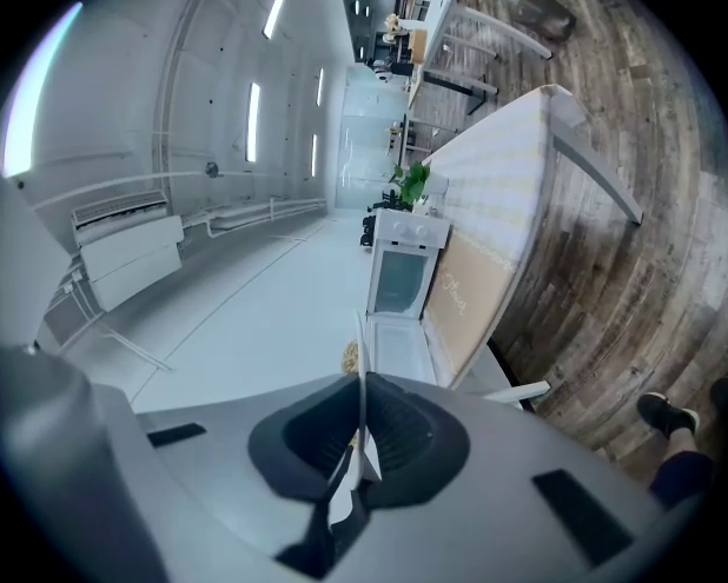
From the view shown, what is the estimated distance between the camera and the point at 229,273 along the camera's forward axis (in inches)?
63.00

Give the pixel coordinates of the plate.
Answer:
[362,372]

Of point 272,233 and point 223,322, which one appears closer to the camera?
point 223,322

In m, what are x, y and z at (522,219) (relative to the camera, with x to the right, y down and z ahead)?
(0.294, -0.133, 0.253)

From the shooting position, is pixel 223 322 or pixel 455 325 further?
pixel 223 322

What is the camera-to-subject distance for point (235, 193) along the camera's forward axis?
2.56 meters

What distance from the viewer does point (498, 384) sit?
0.83m

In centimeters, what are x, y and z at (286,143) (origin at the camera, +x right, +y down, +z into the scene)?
(-197.4, -379.5, 356.1)

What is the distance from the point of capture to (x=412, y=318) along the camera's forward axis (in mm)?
752

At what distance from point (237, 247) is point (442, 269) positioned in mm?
2756

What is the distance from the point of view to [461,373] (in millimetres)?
438

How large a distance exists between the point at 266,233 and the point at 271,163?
188.9 centimetres

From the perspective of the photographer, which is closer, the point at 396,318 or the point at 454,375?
the point at 454,375

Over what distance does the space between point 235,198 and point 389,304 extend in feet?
11.51

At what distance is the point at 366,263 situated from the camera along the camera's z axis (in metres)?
2.18

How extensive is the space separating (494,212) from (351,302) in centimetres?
119.0

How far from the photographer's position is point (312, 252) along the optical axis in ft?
7.57

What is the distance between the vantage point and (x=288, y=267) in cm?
184.4
